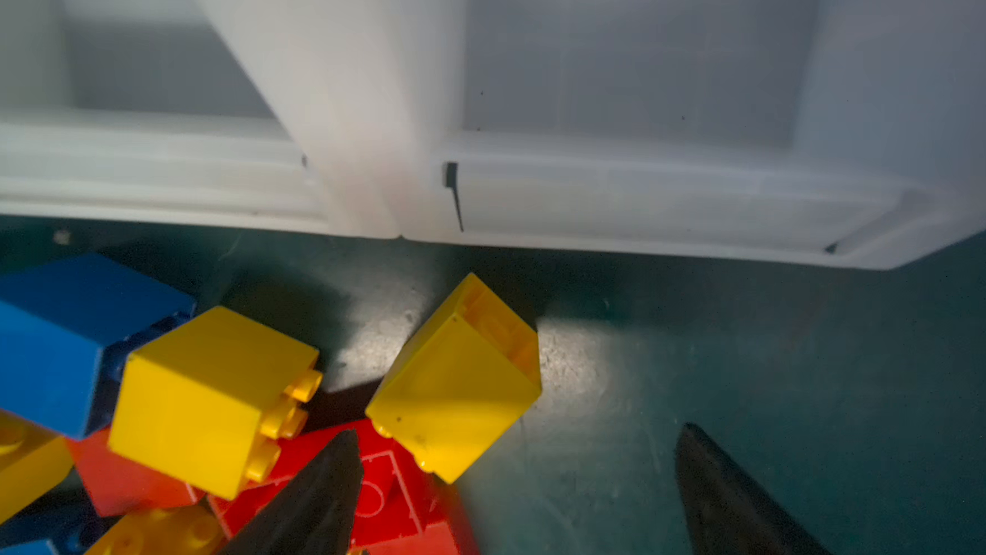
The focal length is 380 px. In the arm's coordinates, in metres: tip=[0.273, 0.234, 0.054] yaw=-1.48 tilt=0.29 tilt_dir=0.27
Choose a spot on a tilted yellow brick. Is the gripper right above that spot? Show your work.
Tilted yellow brick: at (455, 383)
Going straight down, the gripper lands at: (505, 433)
Error right in the image ≈ -0.013 m
Error up in the image ≈ 0.012 m
Image right, in the arm's axes = (cos(yaw), sin(yaw)) = (cos(-1.48), sin(-1.48)) = (0.091, -0.996)
Image up, in the arm's axes = (-sin(yaw), cos(yaw)) = (0.996, 0.091)
Move = error right × image right + error up × image up = -0.013 × (0.091, -0.996) + 0.012 × (0.996, 0.091) = (0.011, 0.014) m
New position = tip + move = (0.273, 0.234) + (0.011, 0.014) = (0.284, 0.248) m
Distance to move = √(0.011² + 0.014²) = 0.018 m
Lined up (within 0.02 m)? 0.018 < 0.02, so yes
